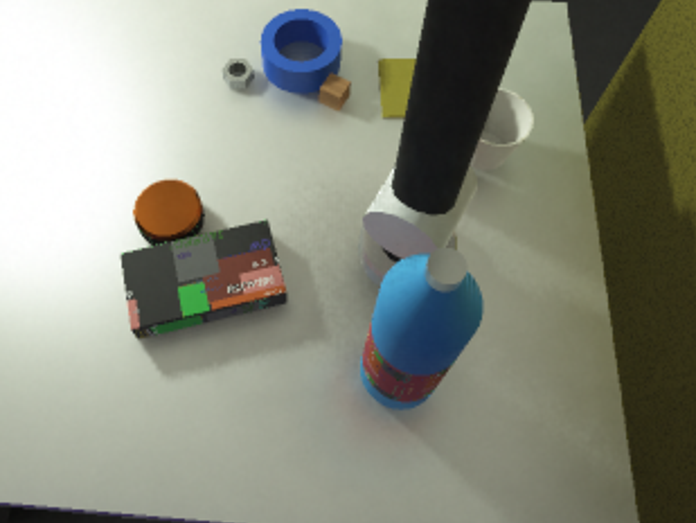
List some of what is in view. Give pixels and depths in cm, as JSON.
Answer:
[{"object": "cup", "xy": [503, 129], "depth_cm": 93.4}, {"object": "can", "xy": [167, 213], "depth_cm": 84.6}, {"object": "box", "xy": [201, 278], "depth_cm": 81.3}]

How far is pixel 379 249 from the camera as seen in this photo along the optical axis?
0.843 metres

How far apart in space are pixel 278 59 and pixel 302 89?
0.055 m

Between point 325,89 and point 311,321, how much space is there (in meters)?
0.317

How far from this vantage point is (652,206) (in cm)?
108.2

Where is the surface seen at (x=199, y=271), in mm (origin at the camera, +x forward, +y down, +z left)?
(816, 12, 174)

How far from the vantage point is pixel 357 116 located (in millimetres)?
957

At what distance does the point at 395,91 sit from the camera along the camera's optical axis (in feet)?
3.185

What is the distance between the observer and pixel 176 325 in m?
0.813

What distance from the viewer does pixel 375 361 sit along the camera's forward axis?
70.6 cm

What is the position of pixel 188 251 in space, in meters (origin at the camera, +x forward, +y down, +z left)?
(0.825, -0.012, 0.190)

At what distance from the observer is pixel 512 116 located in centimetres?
90.9

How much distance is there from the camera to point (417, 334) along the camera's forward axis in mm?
585
